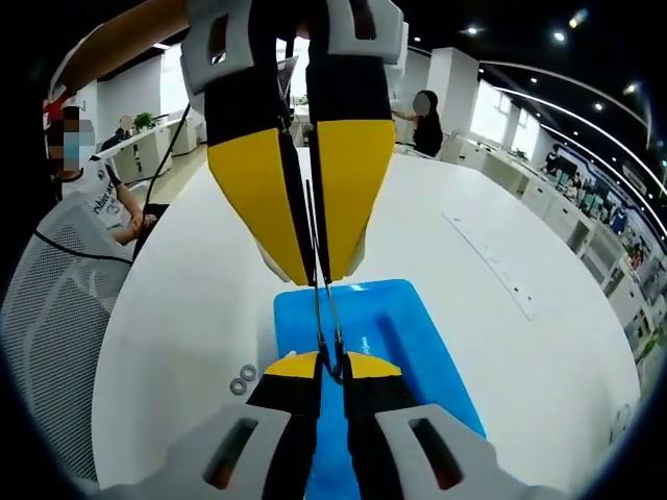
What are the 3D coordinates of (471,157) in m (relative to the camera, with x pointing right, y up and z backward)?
(2.018, 1.432, -2.578)

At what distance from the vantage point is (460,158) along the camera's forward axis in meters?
3.086

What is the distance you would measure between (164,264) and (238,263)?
0.385ft

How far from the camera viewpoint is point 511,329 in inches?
8.35

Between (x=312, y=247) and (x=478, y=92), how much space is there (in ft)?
17.049

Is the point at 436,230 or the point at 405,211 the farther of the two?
the point at 405,211

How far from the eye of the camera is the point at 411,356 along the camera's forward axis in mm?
176

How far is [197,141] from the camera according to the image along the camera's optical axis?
3.406 meters

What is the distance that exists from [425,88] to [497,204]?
4.273 m

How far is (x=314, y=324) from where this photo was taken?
196 millimetres

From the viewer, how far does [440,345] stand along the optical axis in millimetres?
145

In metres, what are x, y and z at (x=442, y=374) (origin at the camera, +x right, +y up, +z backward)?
(0.082, -0.091, -0.136)

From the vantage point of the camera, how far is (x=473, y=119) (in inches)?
126.81

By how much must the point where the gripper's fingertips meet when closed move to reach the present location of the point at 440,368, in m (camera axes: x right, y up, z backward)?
(0.077, -0.025, -0.014)

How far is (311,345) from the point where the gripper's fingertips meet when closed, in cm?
7.1

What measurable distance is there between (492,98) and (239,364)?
220.35 inches

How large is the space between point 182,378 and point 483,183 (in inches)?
39.78

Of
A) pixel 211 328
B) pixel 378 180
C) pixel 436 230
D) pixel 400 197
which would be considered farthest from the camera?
pixel 400 197

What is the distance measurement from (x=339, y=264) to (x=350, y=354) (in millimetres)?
59

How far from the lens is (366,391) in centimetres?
7.1

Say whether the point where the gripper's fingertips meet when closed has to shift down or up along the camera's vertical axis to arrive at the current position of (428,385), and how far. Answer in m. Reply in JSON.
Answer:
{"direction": "down", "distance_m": 0.048}

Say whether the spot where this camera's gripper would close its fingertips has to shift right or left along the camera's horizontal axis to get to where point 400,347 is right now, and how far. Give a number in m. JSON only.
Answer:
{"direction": "right", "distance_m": 0.058}

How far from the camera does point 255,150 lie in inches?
1.97

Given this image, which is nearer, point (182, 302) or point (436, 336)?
point (436, 336)

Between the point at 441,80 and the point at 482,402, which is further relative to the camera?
the point at 441,80

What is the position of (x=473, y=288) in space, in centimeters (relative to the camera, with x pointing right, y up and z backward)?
(19.8, -4.8, -26.8)

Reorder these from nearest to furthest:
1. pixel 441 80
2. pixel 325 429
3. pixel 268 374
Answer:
1. pixel 268 374
2. pixel 325 429
3. pixel 441 80
